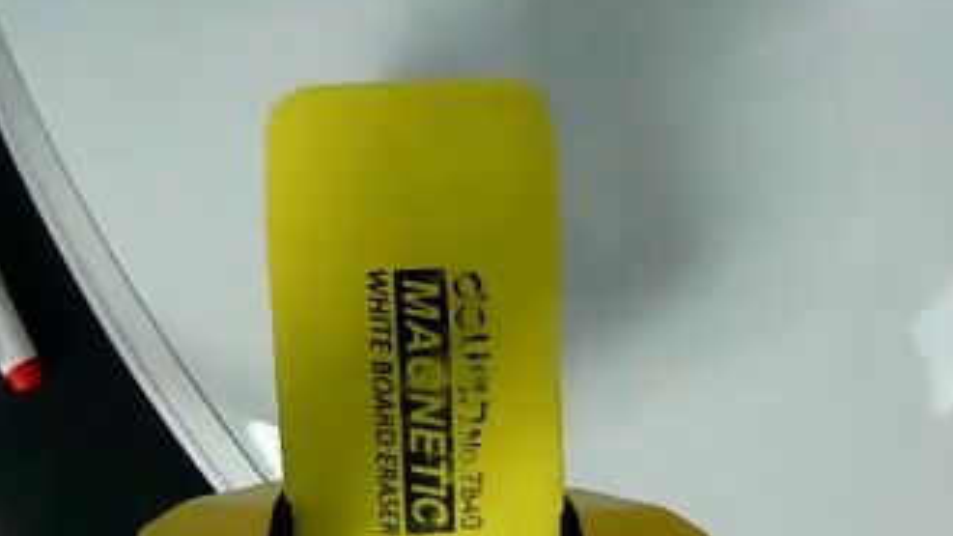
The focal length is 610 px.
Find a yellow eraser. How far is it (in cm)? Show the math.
Pixel: (415, 189)
Edges: (280, 384), (558, 371)
Size in pixels = √((558 - 280)² + (384 - 371)²) = 278 px
Real size ≈ 4.2 cm
Distance = focal length · real size / size in pixels = 610 · 4.2 / 278 = 9.2 cm
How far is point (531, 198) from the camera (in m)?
0.09
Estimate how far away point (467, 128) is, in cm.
9.2
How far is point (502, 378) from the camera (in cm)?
8.9
